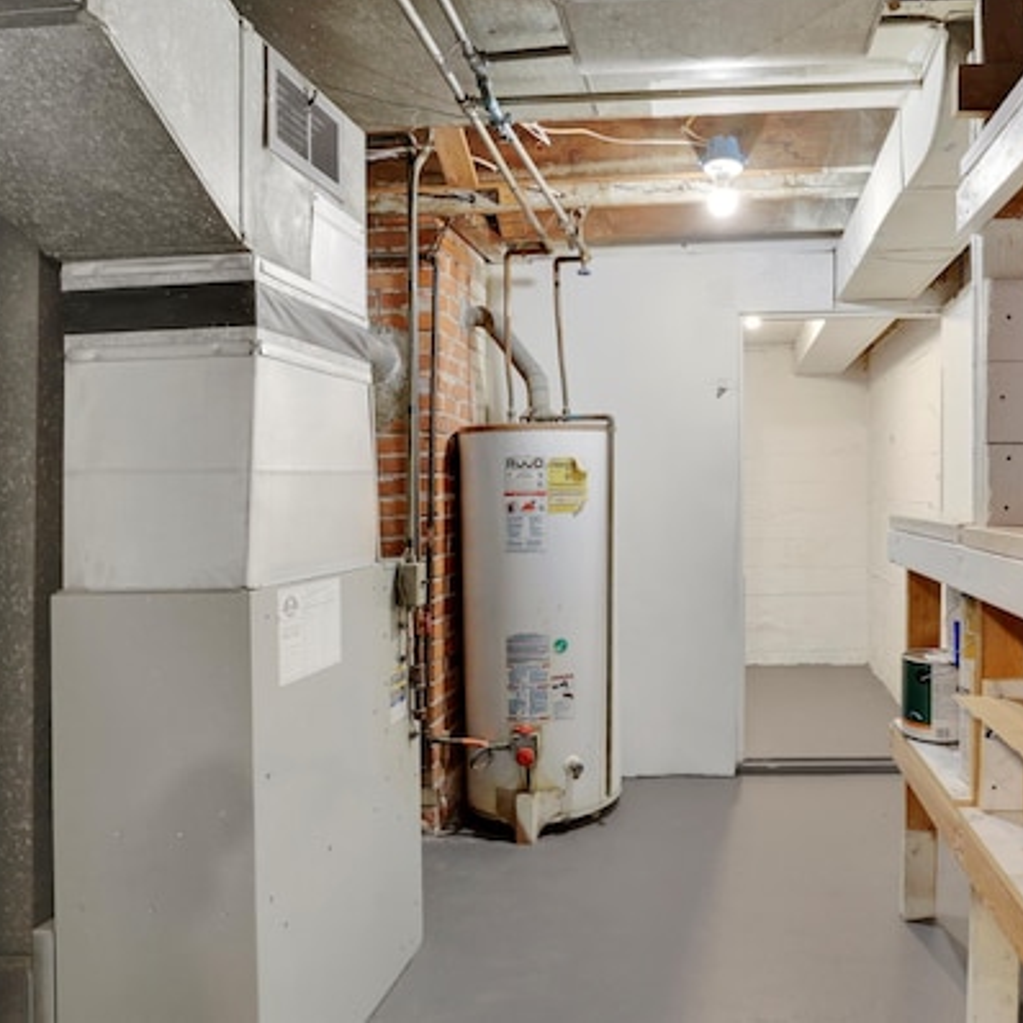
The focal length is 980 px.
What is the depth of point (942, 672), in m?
2.331
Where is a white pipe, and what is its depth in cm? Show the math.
Location: (517, 361)
Endpoints: (476, 307), (556, 417)
Size in pixels = √((556 − 476)² + (417 − 307)²) = 136 px
Physical size ≈ 47.9 cm
Distance from the camera = focal length × physical size / size in pixels = 980 × 47.9 / 136 = 345.2 cm
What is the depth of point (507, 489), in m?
3.100
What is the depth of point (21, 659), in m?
1.812
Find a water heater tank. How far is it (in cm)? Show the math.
Location: (541, 620)
Endpoints: (535, 425), (541, 826)
Size in pixels = √((541 − 535)² + (826 − 425)²) = 401 px
Physical size ≈ 126.4 cm
Distance from the camera = focal length × physical size / size in pixels = 980 × 126.4 / 401 = 308.9 cm
